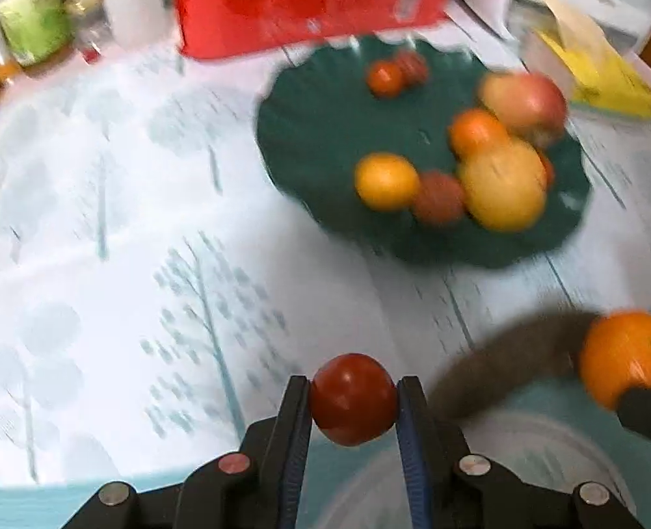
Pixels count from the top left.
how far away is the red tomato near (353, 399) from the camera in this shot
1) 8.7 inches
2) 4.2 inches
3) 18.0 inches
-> 2) 4.2 inches
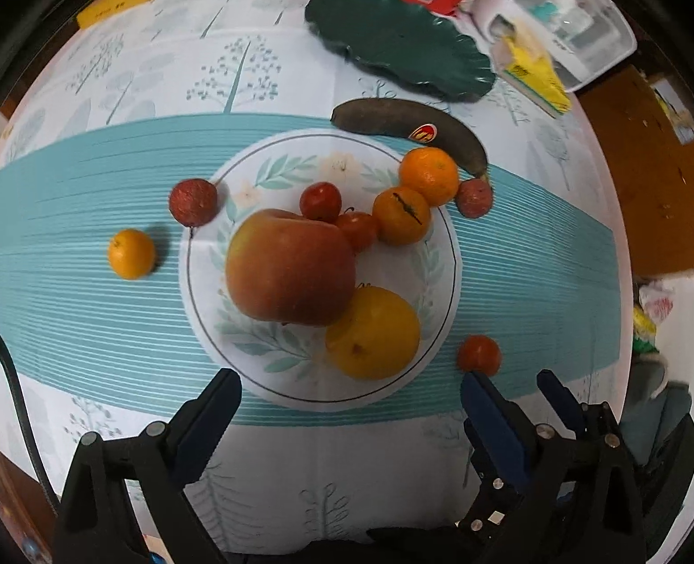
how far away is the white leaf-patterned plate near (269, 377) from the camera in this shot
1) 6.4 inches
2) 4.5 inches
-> 1) 6.4 inches
